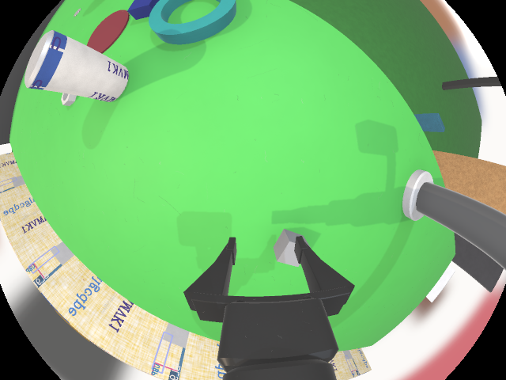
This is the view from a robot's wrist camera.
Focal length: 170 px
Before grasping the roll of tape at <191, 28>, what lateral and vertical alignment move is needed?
8 centimetres left, 22 centimetres up
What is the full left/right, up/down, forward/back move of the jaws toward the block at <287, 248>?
3 centimetres right, 2 centimetres down, 3 centimetres forward
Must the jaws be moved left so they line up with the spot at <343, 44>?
No
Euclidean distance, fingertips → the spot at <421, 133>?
32 centimetres
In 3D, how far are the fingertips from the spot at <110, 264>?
30 centimetres
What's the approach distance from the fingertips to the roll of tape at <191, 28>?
3 centimetres
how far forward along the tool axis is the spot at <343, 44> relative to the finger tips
6 centimetres
